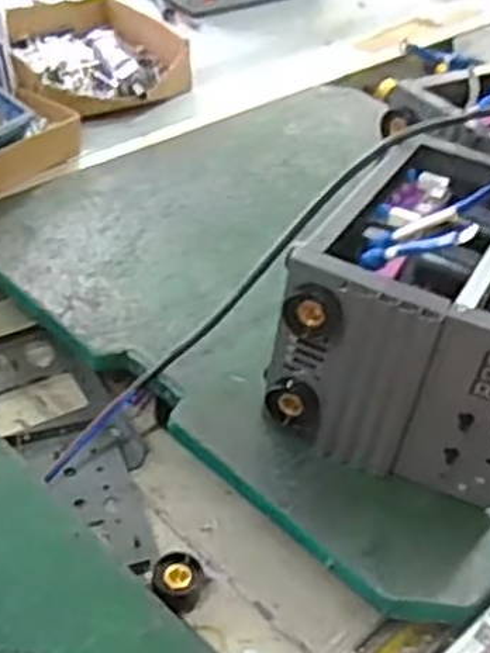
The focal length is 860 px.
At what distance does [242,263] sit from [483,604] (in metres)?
0.389

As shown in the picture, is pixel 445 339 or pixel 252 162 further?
pixel 252 162

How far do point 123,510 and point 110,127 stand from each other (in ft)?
1.545

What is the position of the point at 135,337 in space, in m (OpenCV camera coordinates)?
(-0.094, 0.009, 0.727)

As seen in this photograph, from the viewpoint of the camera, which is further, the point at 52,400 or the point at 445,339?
the point at 52,400

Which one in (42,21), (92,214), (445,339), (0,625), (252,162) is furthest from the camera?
(42,21)

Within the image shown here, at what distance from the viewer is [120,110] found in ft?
3.291

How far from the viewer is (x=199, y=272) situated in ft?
2.664

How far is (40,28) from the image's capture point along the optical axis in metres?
1.173

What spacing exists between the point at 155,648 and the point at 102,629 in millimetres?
35

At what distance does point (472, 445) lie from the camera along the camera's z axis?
59.6 centimetres

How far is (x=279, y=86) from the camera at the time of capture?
3.720 ft

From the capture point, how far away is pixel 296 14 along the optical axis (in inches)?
54.96

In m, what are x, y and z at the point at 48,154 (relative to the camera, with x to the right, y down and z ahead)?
(-0.214, -0.187, 0.931)

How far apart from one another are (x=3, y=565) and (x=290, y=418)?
0.232 meters

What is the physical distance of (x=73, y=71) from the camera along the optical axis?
3.492ft

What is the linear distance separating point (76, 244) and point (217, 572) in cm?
34.6

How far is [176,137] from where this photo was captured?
997mm

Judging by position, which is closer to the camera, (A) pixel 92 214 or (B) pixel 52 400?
(B) pixel 52 400

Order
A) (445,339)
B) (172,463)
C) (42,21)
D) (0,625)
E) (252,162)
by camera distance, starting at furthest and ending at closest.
(42,21) > (252,162) > (172,463) > (445,339) > (0,625)

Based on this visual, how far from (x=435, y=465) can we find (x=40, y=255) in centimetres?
40.8

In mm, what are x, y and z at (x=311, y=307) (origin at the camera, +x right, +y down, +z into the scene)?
(44, -12, 588)

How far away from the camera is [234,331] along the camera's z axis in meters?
0.749
